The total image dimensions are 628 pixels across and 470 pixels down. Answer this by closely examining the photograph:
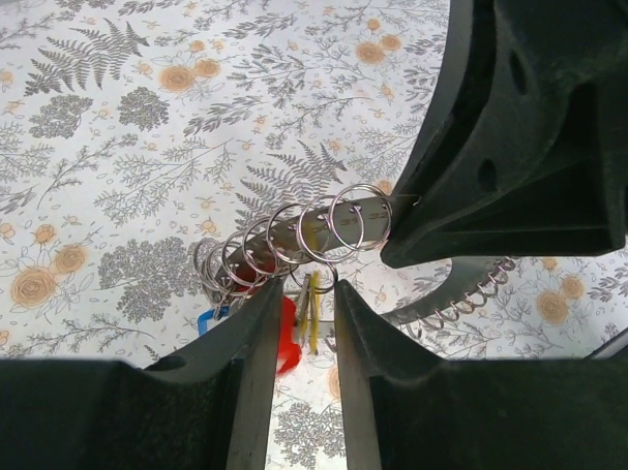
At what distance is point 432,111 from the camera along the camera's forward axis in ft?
0.407

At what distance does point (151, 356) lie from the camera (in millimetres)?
388

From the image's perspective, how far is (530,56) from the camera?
0.197 feet

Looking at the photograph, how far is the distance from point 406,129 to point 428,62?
126mm

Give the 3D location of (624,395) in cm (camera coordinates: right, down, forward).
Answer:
(2.6, 1.3, 3.3)

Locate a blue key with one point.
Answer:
[208,321]

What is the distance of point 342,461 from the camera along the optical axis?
1.247 feet

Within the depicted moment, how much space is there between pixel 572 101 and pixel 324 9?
0.585 metres

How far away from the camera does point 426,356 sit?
81 millimetres

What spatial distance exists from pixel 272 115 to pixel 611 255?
1.528ft

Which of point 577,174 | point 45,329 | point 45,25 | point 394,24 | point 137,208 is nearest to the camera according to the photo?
point 577,174

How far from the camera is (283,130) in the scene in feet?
1.631

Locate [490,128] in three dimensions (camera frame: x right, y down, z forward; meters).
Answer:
(0.039, -0.023, 0.088)

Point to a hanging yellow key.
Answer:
(316, 313)

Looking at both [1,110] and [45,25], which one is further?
[45,25]

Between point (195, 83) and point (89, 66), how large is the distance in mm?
127

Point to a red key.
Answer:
(288, 335)

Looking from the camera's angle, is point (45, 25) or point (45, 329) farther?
point (45, 25)

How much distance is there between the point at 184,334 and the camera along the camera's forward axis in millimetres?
400

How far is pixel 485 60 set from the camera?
3.79 inches
